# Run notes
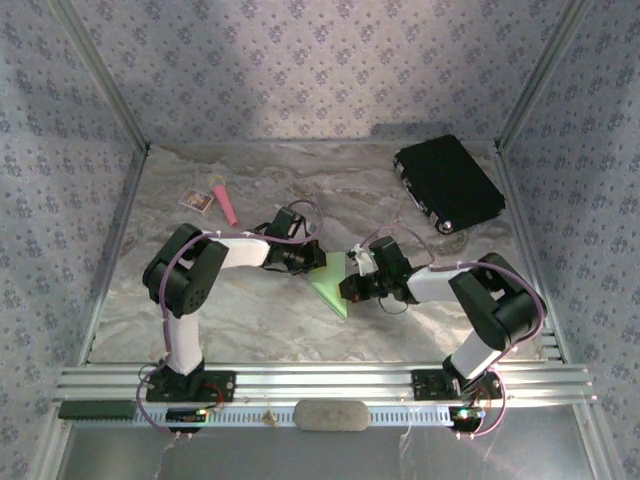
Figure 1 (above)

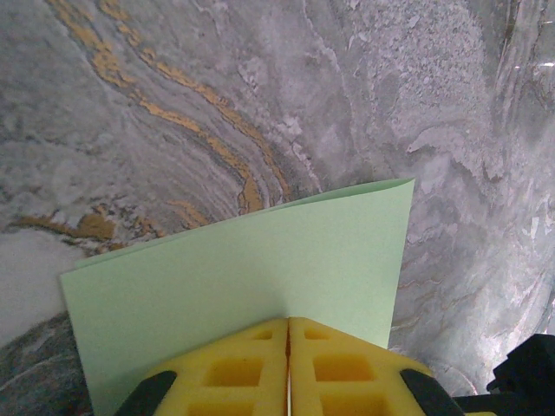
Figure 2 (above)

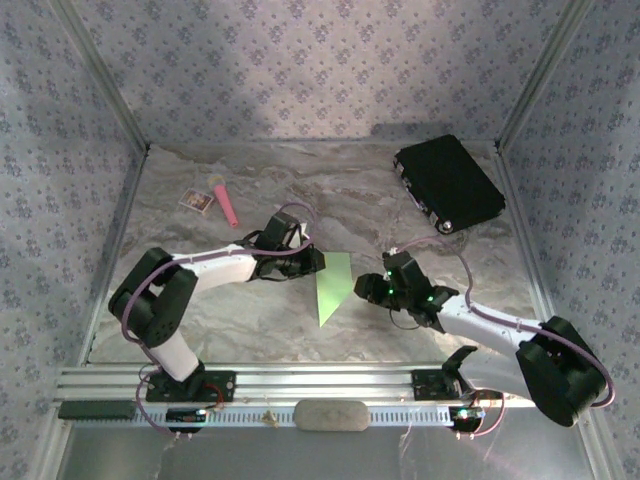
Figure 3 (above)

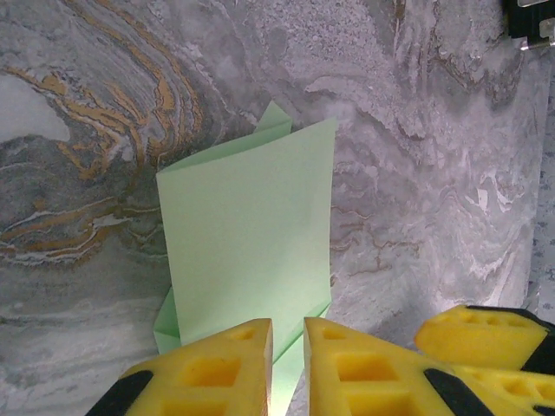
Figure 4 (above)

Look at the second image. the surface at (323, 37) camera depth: 3.1 inches
